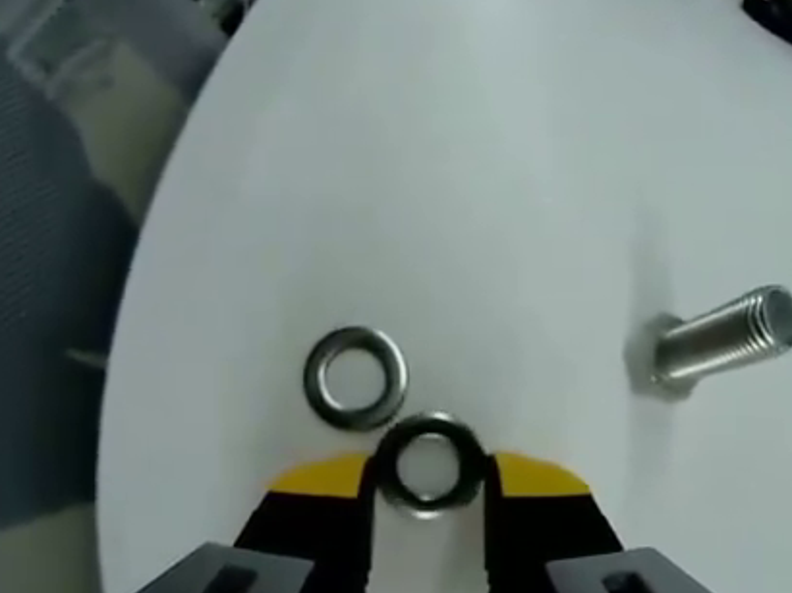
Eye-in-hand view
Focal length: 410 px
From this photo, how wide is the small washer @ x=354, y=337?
~3 centimeters
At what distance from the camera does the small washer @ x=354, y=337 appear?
~14 centimeters
